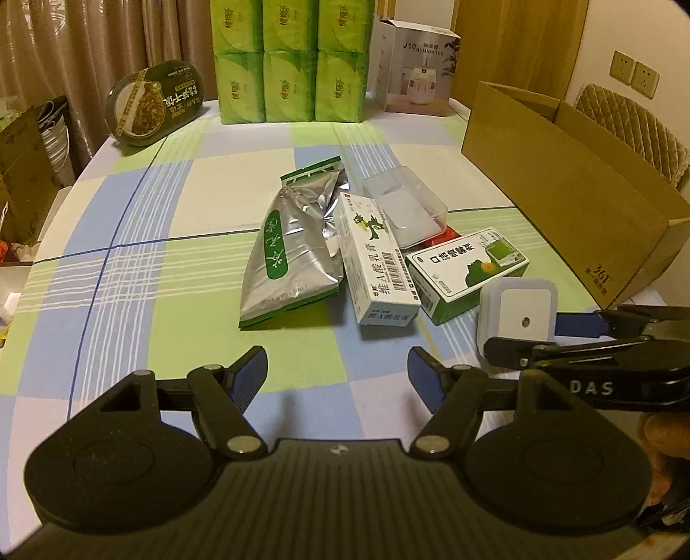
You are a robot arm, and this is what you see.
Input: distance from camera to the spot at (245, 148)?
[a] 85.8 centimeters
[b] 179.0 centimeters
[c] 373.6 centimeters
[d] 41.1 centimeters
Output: d
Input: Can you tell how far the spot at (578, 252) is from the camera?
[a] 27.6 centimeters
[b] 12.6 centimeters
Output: a
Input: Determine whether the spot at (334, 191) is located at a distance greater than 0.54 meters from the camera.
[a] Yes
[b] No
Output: b
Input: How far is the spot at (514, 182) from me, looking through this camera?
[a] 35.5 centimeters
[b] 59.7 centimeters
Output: a
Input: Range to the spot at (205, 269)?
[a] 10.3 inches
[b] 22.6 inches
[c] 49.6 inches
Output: a
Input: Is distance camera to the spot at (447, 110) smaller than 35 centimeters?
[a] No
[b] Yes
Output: a
